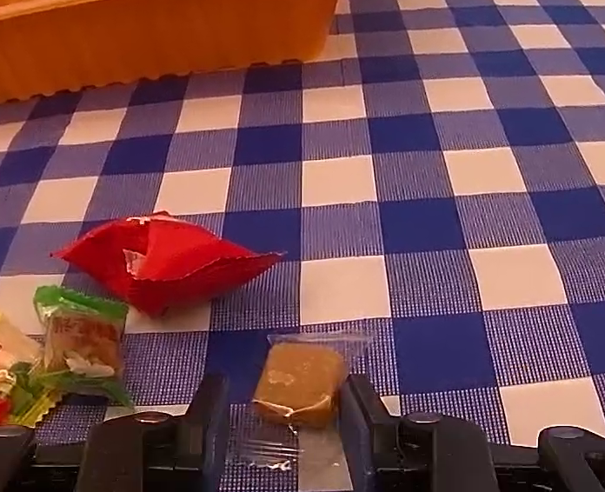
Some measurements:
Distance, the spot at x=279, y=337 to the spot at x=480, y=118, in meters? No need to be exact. My estimate is 0.14 meters.
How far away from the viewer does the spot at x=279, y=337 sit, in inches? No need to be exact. I'd estimate 8 inches.
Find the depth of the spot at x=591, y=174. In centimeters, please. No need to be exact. Looks like 23 centimeters.
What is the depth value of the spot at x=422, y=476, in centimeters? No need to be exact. The depth is 9 centimeters.
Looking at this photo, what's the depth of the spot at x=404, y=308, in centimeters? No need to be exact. I'd say 20 centimeters.
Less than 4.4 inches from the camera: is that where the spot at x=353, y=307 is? No.
